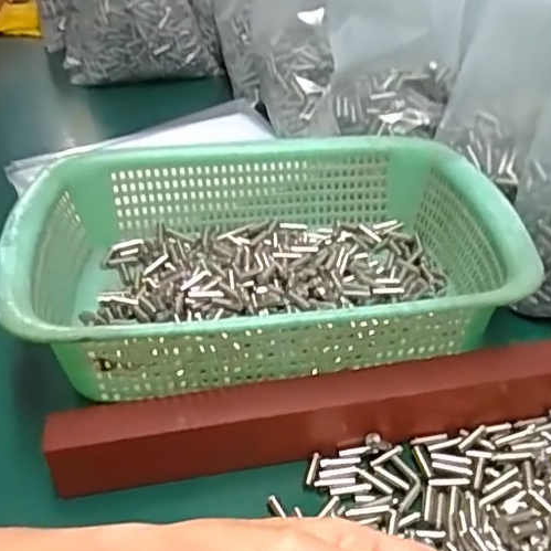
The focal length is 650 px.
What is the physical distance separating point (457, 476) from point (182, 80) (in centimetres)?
67.1

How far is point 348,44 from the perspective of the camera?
562mm

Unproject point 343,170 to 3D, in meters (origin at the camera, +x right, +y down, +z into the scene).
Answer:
(0.053, -0.079, 0.508)

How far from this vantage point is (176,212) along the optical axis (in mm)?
507

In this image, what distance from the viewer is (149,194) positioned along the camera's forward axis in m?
0.50

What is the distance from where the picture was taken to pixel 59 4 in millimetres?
968

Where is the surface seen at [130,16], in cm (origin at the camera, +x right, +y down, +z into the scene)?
(-16.4, -29.3, 79.3)

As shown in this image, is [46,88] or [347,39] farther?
[46,88]

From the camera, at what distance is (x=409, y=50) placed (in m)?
0.53

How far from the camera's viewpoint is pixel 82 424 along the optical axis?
0.32m

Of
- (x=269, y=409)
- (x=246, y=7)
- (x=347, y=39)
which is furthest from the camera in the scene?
(x=246, y=7)

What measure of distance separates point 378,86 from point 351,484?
0.35 meters

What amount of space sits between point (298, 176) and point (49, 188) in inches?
7.08

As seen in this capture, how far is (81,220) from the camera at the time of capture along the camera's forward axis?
475 millimetres

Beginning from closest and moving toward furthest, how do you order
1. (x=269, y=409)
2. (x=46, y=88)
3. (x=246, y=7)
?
(x=269, y=409), (x=246, y=7), (x=46, y=88)

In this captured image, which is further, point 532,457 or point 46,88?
point 46,88

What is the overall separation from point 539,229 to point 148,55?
1.879 feet

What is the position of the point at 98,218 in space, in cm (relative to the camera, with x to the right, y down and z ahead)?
(-12.8, -4.0, 48.8)

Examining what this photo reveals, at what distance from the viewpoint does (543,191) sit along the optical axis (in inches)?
15.76

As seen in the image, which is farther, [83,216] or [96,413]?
[83,216]

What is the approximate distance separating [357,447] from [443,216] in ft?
0.67

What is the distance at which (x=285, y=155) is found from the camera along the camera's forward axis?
1.647 feet

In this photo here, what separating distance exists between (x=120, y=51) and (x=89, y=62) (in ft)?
0.15
